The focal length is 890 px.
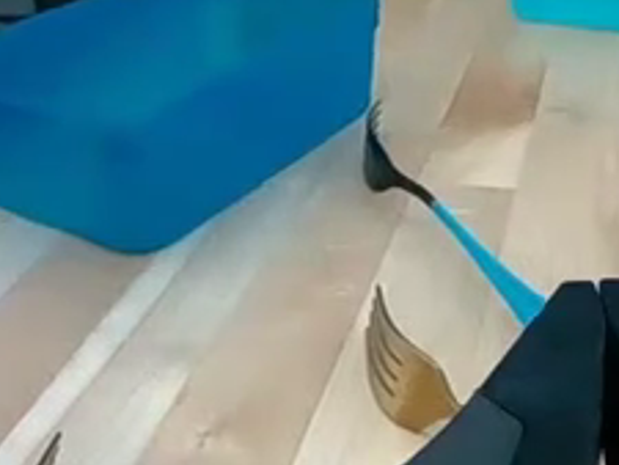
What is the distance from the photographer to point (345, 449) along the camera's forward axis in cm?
29.0

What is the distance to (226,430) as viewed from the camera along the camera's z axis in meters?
0.30

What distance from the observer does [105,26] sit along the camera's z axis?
0.48 metres

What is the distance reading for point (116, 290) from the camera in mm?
379

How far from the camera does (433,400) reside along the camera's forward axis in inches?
11.58

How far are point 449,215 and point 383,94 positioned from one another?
0.15m

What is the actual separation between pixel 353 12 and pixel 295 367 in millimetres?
201

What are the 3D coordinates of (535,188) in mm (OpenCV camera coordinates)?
(104, -20, 404)

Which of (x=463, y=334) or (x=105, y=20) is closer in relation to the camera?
(x=463, y=334)

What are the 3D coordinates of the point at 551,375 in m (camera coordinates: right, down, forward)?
(0.021, 0.012, 0.075)

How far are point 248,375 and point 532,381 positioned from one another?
255 millimetres

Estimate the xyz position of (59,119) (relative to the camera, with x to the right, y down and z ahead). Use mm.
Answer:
(-92, -43, 362)

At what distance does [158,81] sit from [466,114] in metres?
0.17

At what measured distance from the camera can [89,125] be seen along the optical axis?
35.3 centimetres

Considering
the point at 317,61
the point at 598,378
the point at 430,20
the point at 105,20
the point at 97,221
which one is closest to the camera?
the point at 598,378

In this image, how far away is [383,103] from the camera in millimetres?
495

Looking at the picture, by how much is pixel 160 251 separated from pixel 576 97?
0.774 feet

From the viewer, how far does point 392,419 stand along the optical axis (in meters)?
0.30

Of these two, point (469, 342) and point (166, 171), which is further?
point (166, 171)

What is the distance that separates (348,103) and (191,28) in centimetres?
10.0

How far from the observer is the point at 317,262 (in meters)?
0.38

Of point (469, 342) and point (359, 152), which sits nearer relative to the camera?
point (469, 342)

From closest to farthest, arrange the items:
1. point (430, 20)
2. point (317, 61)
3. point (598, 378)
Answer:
point (598, 378), point (317, 61), point (430, 20)
